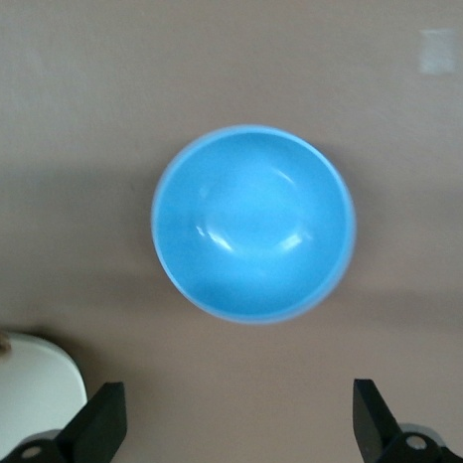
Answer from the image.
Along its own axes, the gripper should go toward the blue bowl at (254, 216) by 2 mm right and 71 mm up.
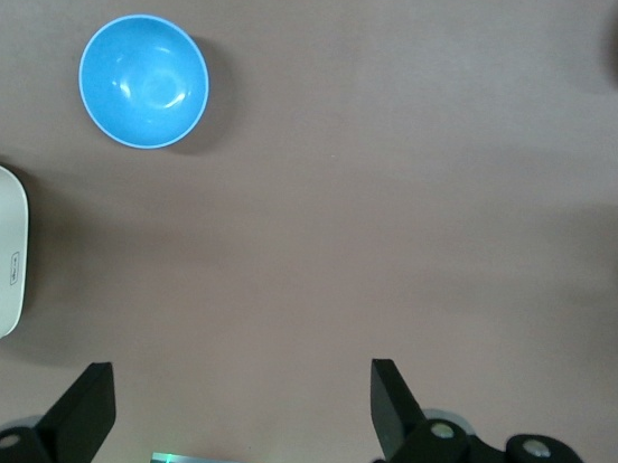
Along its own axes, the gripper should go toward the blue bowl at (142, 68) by 136 mm left and 187 mm up.
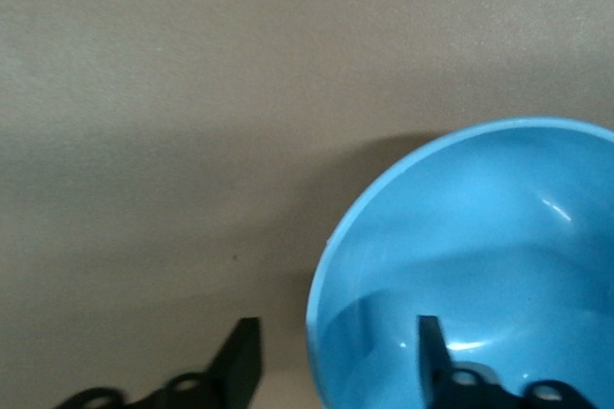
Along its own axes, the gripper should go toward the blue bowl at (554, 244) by 87 mm right and 30 mm up.
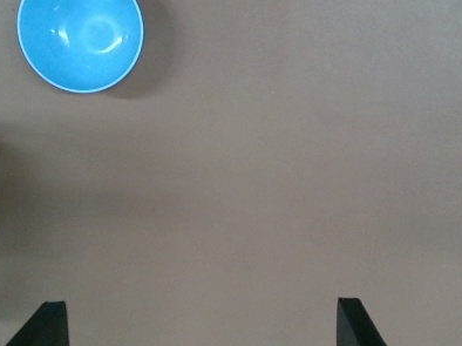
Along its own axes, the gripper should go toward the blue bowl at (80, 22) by 167 mm left and 161 mm up.
